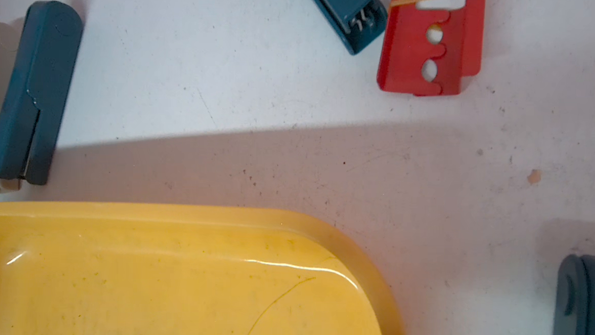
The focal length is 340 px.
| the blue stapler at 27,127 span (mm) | 138 |
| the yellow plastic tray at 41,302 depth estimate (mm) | 277 |
